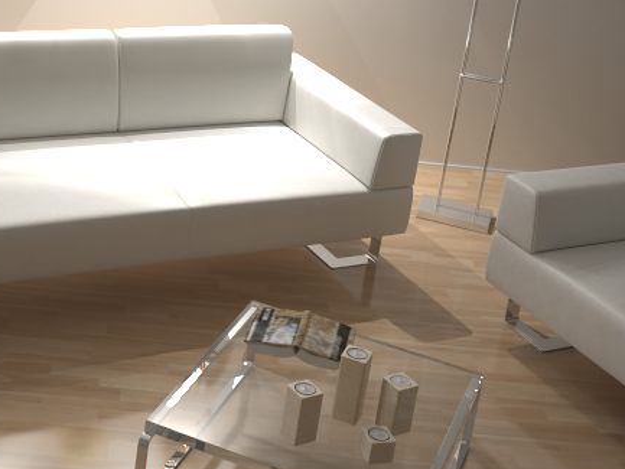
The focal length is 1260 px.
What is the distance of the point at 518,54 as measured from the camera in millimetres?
5568

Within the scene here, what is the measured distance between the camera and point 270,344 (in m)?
3.56

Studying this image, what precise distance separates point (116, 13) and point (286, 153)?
124 centimetres

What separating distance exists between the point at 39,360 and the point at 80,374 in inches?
5.4

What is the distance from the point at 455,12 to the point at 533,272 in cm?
169

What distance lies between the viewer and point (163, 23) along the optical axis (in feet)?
17.5

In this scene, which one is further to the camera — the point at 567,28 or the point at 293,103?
the point at 567,28

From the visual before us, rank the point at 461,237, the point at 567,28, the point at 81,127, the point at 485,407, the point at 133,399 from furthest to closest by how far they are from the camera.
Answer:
the point at 567,28 > the point at 461,237 > the point at 81,127 > the point at 485,407 > the point at 133,399

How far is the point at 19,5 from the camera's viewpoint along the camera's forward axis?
17.2ft

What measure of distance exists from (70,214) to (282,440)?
1076 mm

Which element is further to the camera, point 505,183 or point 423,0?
point 423,0

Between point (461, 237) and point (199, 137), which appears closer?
point (199, 137)

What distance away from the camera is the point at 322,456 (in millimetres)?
3208

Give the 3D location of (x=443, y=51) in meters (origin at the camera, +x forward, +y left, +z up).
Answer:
(5.53, -0.57, 0.80)

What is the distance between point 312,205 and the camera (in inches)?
170

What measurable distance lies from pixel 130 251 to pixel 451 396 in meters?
1.10

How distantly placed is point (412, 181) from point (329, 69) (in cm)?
118

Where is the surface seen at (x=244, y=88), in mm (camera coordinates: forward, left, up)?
(4708, 252, 543)

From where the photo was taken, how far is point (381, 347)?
12.2 ft

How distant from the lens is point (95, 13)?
5.29 metres

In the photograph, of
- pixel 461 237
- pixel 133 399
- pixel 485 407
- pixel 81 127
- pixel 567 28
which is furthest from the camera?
pixel 567 28

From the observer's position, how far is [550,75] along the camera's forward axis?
5632mm

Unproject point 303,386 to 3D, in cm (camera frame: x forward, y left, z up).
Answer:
(322, 3, -37)
